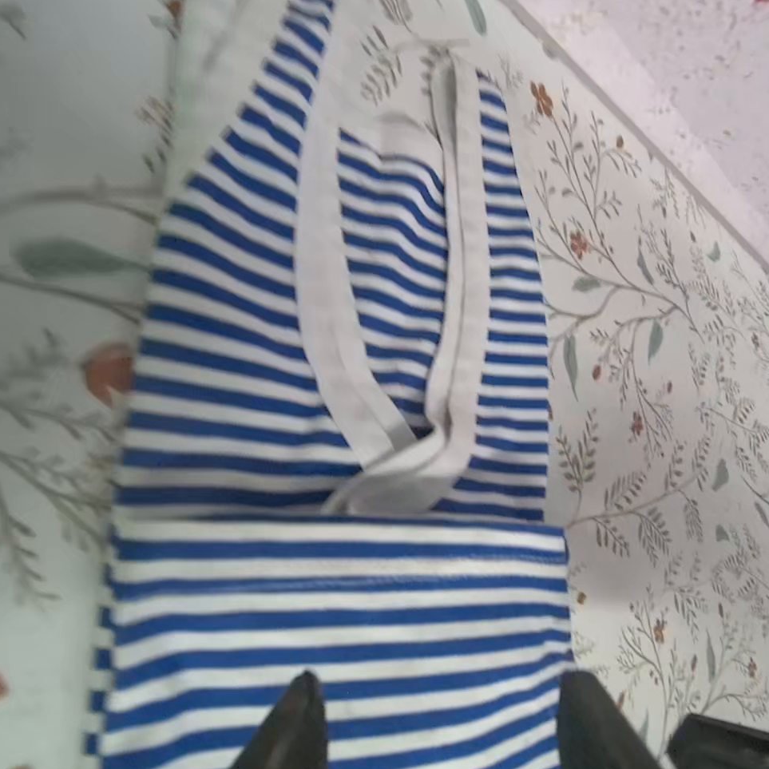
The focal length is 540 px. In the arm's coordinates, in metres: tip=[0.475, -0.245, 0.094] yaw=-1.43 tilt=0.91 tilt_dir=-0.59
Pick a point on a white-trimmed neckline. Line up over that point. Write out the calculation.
White-trimmed neckline: at (392, 455)
Spot straight below the gripper: (259, 622)
Gap right in the picture ≈ 0.047 m
Gap up in the picture ≈ 0.048 m
Picture right, in the arm's axes = (cos(yaw), sin(yaw)) = (cos(-1.43), sin(-1.43)) = (0.140, -0.990)
Picture up, in the arm's axes = (-sin(yaw), cos(yaw)) = (0.990, 0.140)
Move = gap right × picture right + gap up × picture up = 0.047 × (0.140, -0.990) + 0.048 × (0.990, 0.140) = (0.054, -0.040) m
Goal = tip + move = (0.475, -0.245) + (0.054, -0.040) = (0.529, -0.285) m
Distance to move = √(0.054² + (-0.040)²) = 0.067 m
Lined up before moving (within 0.02 m)? 0.067 ≥ 0.02, so no
